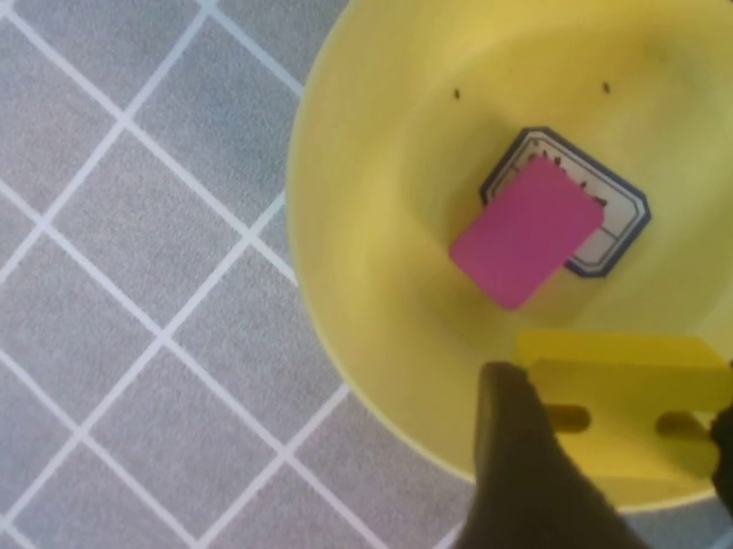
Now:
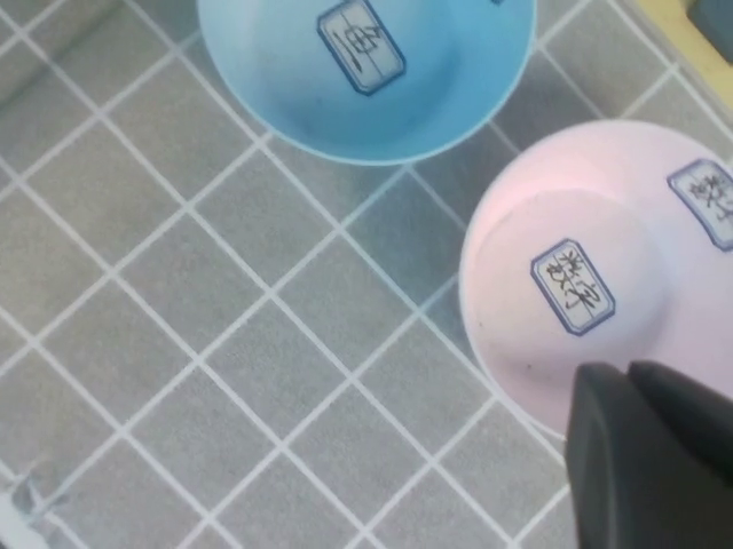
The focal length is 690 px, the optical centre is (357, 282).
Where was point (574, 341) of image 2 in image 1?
out of view
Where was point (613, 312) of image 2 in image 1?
out of view
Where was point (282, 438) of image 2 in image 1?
out of view
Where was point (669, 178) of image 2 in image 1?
out of view
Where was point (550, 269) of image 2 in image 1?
out of view
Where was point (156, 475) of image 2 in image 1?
out of view
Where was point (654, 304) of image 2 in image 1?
out of view
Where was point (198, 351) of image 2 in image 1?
out of view
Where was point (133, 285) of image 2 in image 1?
out of view
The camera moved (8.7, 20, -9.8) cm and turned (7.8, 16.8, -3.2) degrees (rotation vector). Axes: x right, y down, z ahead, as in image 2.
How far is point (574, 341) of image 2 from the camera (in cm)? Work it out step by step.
Match in image 1: out of view, so can't triangulate
Depth ≈ 29.3 cm
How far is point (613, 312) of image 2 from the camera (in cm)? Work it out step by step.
Match in image 1: out of view, so can't triangulate
Depth ≈ 29.5 cm
